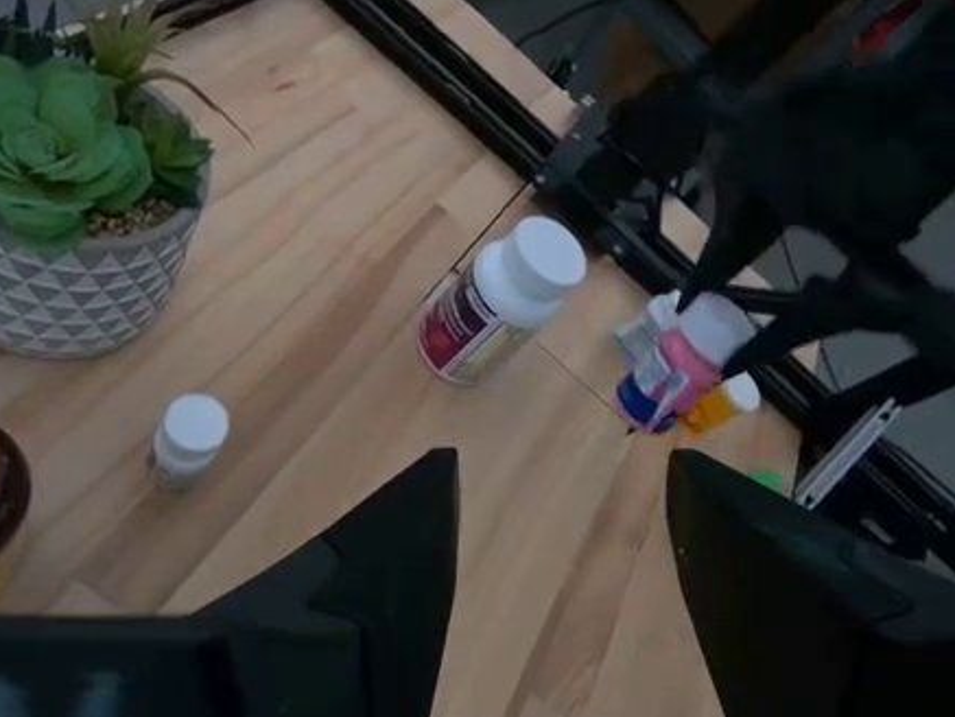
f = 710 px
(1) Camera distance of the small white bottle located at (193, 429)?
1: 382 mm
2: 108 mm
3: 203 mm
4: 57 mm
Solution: 1
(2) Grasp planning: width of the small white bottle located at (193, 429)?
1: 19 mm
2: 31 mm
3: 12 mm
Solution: 2
